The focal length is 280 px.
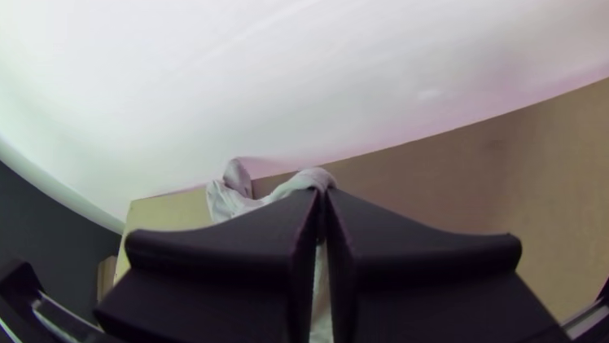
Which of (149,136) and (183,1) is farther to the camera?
(149,136)

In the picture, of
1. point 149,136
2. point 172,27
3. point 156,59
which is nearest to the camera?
point 172,27

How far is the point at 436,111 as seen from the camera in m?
0.344

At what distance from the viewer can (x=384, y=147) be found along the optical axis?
1.294ft

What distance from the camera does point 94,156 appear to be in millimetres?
538

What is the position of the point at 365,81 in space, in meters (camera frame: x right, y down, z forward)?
(0.072, -0.107, 0.316)

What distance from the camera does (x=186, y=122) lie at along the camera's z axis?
15.99 inches

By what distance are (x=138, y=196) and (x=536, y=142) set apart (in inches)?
35.50

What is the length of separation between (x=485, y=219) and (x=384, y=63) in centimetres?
21.8

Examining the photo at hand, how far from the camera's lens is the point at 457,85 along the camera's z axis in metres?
0.305

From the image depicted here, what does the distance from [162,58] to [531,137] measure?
0.481 m

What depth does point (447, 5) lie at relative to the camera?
0.709 feet

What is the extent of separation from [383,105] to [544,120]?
0.230 metres

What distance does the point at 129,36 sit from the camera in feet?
0.871

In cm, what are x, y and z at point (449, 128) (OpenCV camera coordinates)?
(20.0, -5.4, 34.9)

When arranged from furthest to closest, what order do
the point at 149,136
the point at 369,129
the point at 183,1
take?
the point at 149,136 → the point at 369,129 → the point at 183,1

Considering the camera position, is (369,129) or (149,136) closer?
(369,129)

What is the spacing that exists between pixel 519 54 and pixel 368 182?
10.57 inches

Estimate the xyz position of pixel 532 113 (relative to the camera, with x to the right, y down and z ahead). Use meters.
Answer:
(0.303, -0.062, 0.277)

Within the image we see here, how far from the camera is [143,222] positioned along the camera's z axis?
25.79 inches

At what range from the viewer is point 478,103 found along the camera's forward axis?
321mm

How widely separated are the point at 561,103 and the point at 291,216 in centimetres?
40.5

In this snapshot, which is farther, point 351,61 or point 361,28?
point 351,61
